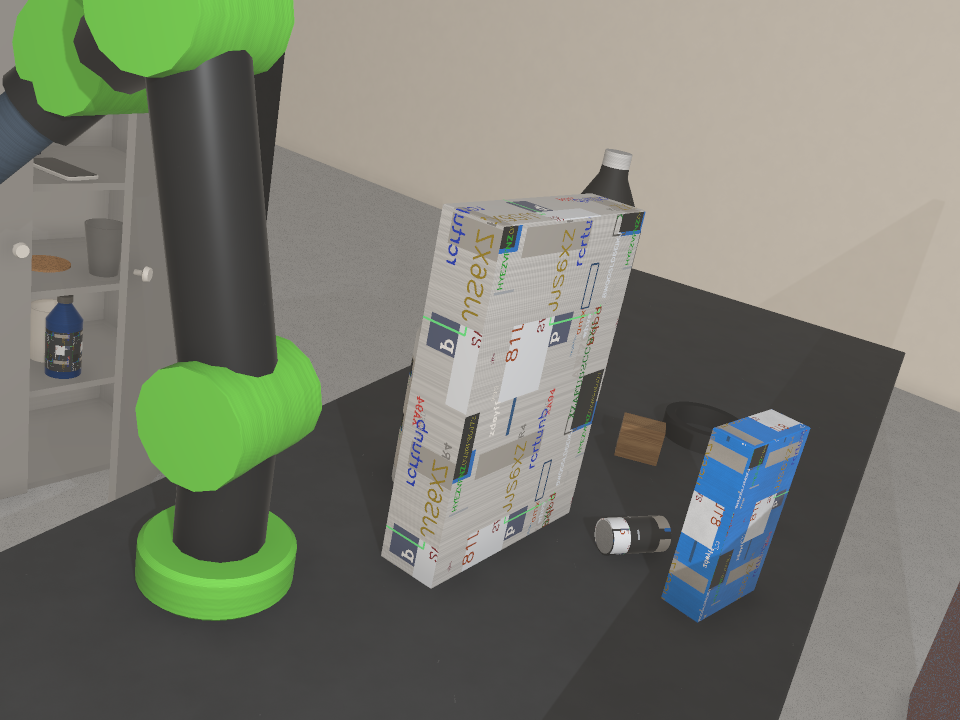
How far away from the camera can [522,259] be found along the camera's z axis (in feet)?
2.21

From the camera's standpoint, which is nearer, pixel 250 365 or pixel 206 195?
pixel 206 195

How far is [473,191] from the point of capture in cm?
485.2

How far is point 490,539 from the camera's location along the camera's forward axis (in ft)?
2.61

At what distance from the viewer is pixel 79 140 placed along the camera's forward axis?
201.8cm

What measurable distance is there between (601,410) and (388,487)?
364 mm

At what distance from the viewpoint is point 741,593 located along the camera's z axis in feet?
2.68

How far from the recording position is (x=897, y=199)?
350.9 centimetres

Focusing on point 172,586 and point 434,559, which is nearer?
point 172,586

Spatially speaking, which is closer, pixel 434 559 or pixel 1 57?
pixel 434 559

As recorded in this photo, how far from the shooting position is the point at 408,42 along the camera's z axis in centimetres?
498.7

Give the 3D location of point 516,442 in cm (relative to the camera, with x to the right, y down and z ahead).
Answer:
(3.0, 6.7, 76.8)

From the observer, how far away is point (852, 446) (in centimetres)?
120.0

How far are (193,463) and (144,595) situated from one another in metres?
0.12

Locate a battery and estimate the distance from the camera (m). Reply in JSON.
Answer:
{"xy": [632, 535], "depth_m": 0.834}

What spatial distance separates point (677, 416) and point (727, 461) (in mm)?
426

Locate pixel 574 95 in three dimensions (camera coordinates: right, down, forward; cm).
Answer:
(43.7, -122.4, 436.3)

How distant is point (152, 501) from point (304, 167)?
4.79 meters
